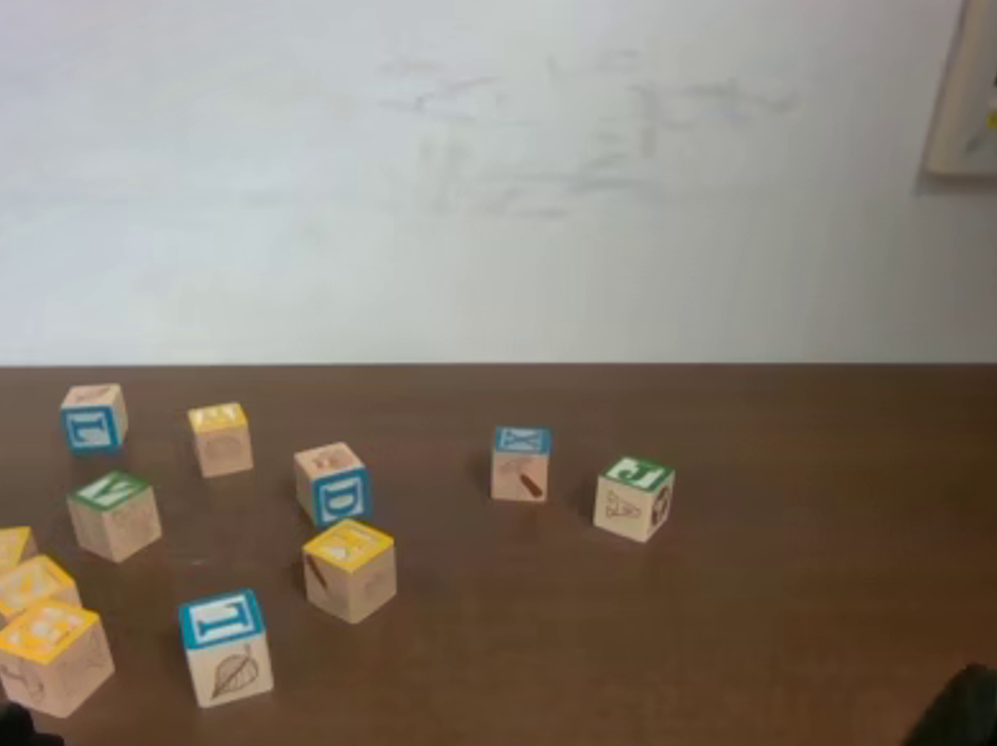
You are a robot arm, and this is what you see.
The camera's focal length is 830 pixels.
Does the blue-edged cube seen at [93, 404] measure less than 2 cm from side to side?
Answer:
no
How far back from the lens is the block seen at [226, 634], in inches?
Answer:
Close to 13 in.
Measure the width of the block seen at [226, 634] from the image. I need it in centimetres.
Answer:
About 3 cm across.
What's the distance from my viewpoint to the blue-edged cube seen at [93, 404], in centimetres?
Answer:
Somewhere near 50 cm.
